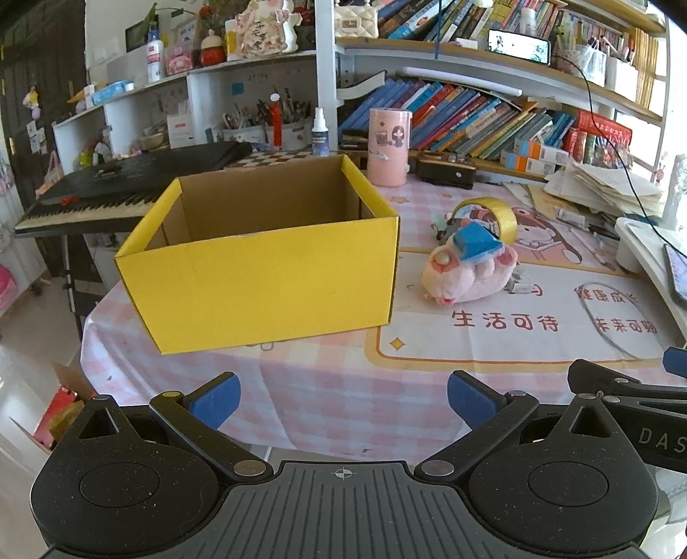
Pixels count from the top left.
Input: I want to know how far the surface at (366, 155) is from the surface at (98, 222). Measure in inches.
Output: I'd say 26.9 in.
Input: Estimate how far from the lens the surface at (366, 155) is. Measure in inches.
Output: Its depth is about 28.9 in.
Input: how far is it the surface at (461, 344) to the surface at (86, 263)
Measure in inches.
Output: ~84.0 in
Input: What distance separates the surface at (376, 406) from the surface at (299, 310) in inches?
Output: Just about 4.6 in.
Input: What's the depth of the surface at (376, 406) in this frame in inches?
Output: About 11.6 in from the camera.
Input: How far away from the viewer does the surface at (299, 310) sit in inches?
Output: 11.3 in, roughly.
